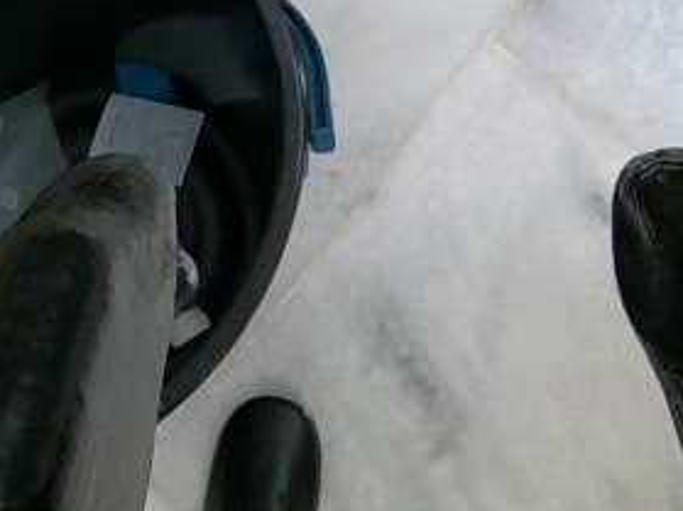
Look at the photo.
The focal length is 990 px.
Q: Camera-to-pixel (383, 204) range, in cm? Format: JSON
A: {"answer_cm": 70}
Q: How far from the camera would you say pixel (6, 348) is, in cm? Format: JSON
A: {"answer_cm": 6}
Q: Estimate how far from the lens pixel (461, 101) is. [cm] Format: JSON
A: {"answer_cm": 71}
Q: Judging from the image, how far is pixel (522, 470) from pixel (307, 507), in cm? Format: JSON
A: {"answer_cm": 15}
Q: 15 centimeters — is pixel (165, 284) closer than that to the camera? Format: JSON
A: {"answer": true}
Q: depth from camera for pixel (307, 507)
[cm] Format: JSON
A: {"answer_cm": 65}
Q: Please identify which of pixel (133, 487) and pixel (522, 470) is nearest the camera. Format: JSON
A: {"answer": "pixel (133, 487)"}
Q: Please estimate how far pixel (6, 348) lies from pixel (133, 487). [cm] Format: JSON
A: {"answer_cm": 2}
